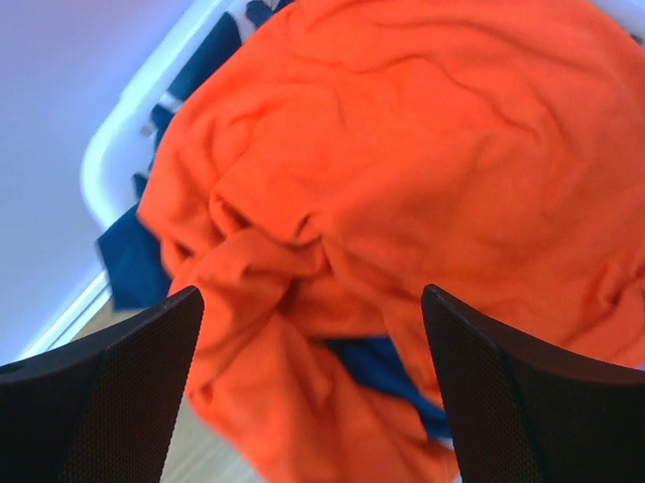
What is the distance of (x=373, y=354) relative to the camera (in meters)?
0.225

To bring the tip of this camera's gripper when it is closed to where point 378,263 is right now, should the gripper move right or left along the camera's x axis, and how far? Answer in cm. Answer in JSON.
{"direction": "right", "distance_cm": 3.3}

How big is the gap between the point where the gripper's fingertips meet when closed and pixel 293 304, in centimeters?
7.7

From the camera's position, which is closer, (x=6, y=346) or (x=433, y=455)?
(x=433, y=455)

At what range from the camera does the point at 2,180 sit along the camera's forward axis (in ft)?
0.787

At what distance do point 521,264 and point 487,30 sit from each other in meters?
0.121

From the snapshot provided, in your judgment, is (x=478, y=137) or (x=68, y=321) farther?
(x=68, y=321)

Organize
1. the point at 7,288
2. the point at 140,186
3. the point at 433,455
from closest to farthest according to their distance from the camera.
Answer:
the point at 433,455
the point at 140,186
the point at 7,288

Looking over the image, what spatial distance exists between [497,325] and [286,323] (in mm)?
128

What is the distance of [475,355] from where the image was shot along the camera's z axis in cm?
9.8

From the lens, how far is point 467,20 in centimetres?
20.0

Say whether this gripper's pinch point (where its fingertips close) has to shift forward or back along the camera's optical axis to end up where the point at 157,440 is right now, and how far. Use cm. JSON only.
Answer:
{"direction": "back", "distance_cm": 3.8}

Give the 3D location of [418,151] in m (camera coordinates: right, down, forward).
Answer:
(0.048, -0.048, 0.205)

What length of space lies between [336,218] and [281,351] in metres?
0.072

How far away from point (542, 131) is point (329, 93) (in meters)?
0.116

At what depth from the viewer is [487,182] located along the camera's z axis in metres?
0.200

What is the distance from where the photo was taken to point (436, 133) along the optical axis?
0.677 feet

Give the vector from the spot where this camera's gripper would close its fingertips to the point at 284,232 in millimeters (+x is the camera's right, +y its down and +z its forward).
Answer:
(-15, -25, 60)

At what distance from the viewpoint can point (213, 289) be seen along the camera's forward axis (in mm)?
187

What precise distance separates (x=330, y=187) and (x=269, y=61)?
0.094 meters

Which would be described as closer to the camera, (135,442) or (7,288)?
(135,442)

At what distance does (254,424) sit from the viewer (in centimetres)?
19.0

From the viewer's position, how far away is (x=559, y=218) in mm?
203

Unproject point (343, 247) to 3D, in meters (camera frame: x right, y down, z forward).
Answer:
(0.009, 0.002, 0.200)

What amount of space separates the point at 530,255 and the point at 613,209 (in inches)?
1.78

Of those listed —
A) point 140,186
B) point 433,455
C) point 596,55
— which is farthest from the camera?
point 140,186

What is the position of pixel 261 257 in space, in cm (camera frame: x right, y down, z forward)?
(-3.2, 0.7, 20.0)
